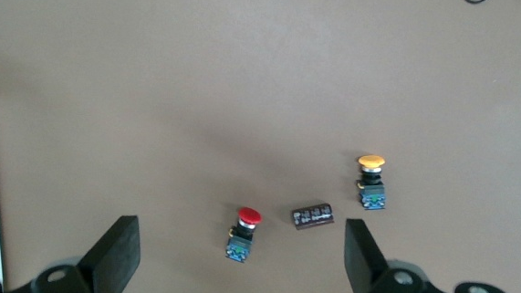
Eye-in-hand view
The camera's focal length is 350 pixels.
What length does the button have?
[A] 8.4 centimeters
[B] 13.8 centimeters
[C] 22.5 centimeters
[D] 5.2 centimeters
[A] 8.4 centimeters
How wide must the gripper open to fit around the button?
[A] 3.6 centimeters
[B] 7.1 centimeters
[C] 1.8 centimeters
[A] 3.6 centimeters
